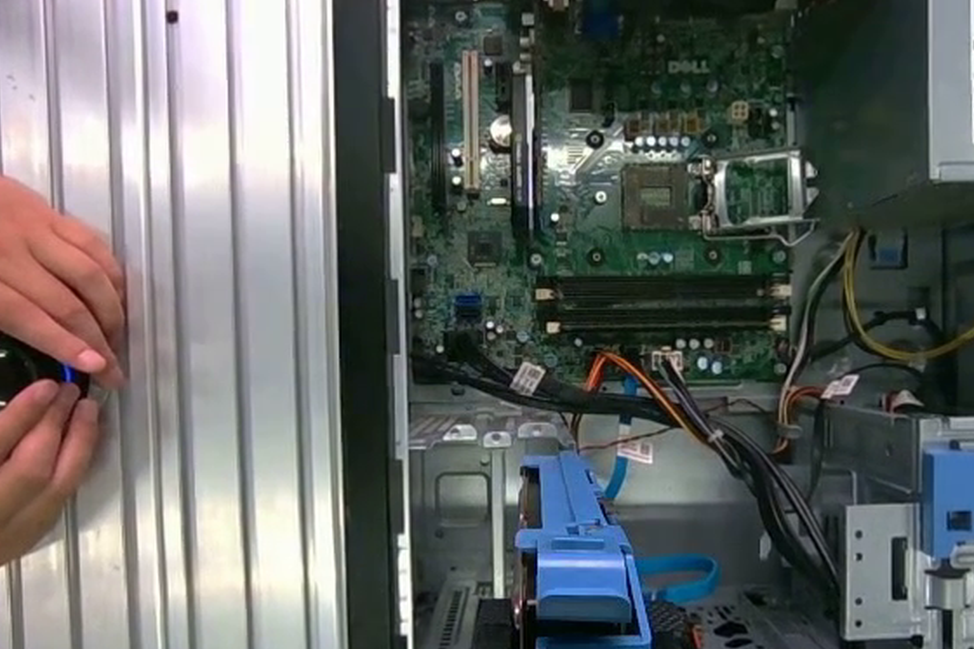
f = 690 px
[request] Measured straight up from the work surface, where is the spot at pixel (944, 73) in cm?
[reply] 15.7cm.
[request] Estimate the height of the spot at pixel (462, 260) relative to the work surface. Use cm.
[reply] 1.8cm.
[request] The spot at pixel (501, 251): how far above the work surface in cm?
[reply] 1.7cm.
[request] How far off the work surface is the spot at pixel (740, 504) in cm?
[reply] 0.0cm.
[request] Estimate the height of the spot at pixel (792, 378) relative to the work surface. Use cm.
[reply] 2.5cm.
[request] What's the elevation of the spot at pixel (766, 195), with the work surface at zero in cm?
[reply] 1.6cm.
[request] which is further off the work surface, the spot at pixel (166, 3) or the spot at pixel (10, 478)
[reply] The spot at pixel (10, 478).
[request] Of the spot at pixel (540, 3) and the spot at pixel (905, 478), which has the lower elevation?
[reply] The spot at pixel (540, 3).
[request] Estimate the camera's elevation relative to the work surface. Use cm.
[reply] 46.1cm.
